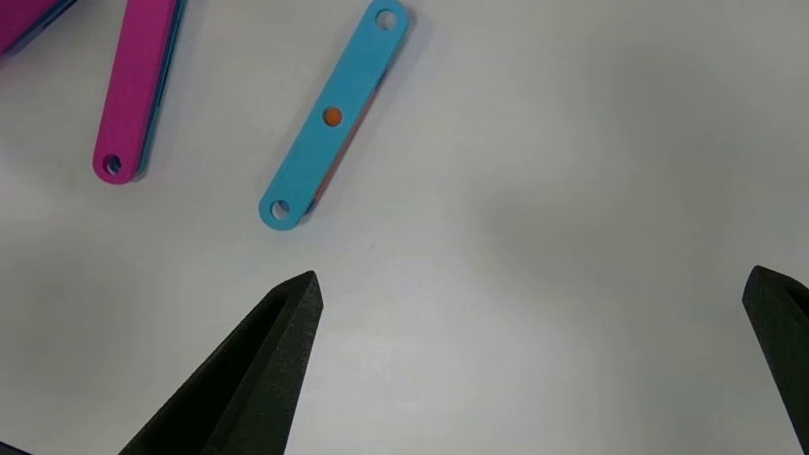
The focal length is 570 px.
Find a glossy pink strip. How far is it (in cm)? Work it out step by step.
Location: (131, 93)
Edges: (110, 79), (156, 90)
Size in the image = √((156 - 110)² + (90 - 79)²) = 47 px
Physical size ≈ 2.2 cm
Distance = focal length × physical size / size in the image = 570 × 2.2 / 47 = 26.7 cm
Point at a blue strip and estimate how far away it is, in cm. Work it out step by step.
Location: (367, 58)
Edges: (315, 103), (355, 125)
Size in the image = √((355 - 315)² + (125 - 103)²) = 46 px
Physical size ≈ 2.1 cm
Distance = focal length × physical size / size in the image = 570 × 2.1 / 46 = 26.0 cm
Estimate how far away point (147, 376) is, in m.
0.292
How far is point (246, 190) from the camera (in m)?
0.280
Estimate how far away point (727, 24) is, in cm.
26.7
